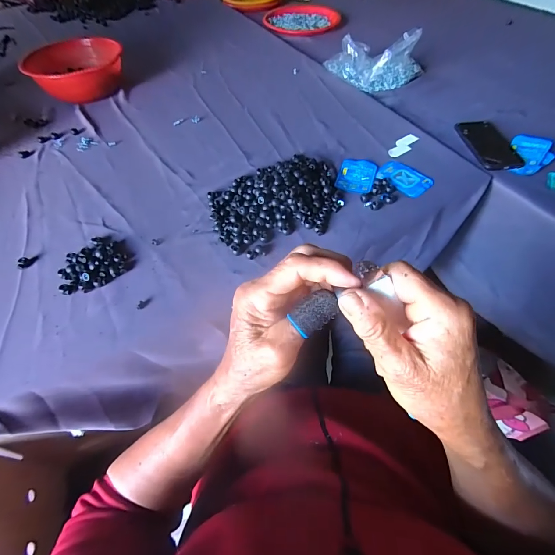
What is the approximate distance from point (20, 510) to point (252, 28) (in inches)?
57.01

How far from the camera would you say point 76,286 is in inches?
19.38

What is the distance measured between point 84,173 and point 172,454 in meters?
0.617

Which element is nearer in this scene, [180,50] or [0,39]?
[180,50]

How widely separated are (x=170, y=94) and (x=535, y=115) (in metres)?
0.877

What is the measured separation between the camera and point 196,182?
63.6 centimetres

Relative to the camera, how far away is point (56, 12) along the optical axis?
1.351m

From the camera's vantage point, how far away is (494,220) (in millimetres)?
655

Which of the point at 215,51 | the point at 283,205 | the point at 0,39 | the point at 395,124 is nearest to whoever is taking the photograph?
the point at 283,205

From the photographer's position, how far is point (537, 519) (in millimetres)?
235

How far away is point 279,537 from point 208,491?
13.7 centimetres

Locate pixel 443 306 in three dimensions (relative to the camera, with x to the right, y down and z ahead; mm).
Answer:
(94, 16, 187)

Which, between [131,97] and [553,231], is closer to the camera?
[553,231]

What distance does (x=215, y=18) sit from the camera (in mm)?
1209

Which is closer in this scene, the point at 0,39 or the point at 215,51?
the point at 215,51

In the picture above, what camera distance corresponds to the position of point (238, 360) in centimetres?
22.4

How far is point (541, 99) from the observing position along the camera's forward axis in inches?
30.51

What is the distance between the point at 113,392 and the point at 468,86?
3.445 ft

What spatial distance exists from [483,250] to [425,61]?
0.621 meters

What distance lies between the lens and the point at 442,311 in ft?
0.612

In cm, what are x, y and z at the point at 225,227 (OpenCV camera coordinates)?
(-8.5, -8.2, 54.6)

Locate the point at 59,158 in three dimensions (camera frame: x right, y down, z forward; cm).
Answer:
(-46.8, -25.7, 71.5)

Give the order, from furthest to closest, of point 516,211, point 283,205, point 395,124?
1. point 395,124
2. point 516,211
3. point 283,205
